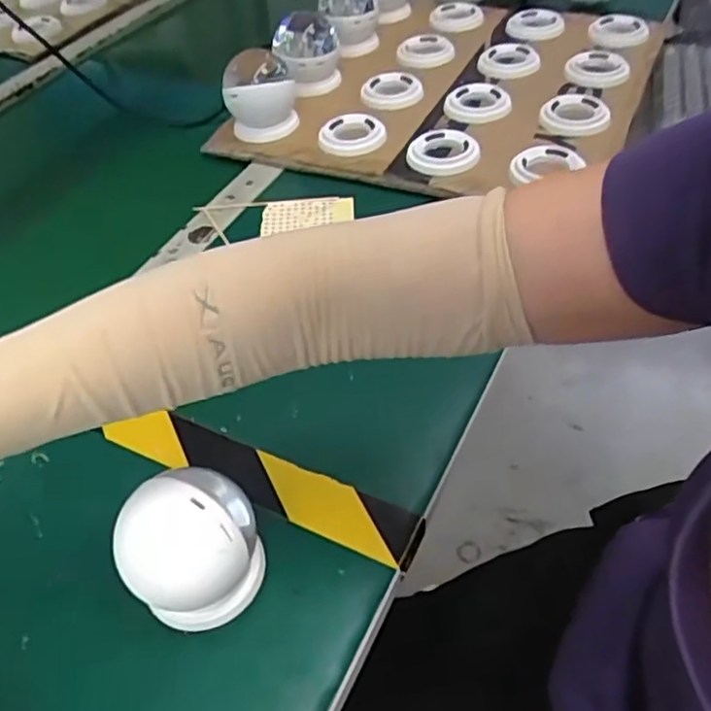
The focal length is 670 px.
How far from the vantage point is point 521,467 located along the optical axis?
135.4cm

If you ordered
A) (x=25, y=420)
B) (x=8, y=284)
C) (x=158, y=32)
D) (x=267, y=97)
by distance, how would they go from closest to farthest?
1. (x=25, y=420)
2. (x=267, y=97)
3. (x=8, y=284)
4. (x=158, y=32)

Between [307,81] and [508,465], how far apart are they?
2.818ft

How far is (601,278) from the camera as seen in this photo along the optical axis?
0.287 metres

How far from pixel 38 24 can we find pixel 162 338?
1.151 m

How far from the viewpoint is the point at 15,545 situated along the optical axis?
43.8cm

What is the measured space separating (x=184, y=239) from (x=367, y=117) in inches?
10.15

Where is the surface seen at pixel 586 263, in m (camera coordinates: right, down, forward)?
(0.098, -0.039, 0.285)

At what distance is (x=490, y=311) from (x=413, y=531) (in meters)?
0.187

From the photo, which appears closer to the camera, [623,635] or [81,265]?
[623,635]

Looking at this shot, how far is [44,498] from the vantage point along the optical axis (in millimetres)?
453

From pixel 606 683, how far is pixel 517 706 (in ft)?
0.380

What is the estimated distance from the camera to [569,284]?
0.289m

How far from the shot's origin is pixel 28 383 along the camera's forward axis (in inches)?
10.90

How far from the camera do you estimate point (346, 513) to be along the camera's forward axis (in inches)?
17.05

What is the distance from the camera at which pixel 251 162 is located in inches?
29.78

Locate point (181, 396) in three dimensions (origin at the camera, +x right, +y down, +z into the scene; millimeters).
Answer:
(-83, 20, 321)

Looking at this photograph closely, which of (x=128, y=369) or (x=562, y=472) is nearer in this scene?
(x=128, y=369)

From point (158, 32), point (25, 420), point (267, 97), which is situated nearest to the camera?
point (25, 420)

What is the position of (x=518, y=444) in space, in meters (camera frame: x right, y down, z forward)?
(0.329, 0.180, 1.357)

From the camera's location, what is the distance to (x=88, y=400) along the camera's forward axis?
0.960 feet

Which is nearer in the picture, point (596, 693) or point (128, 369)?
point (128, 369)

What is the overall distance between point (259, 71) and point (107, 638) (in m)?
0.591
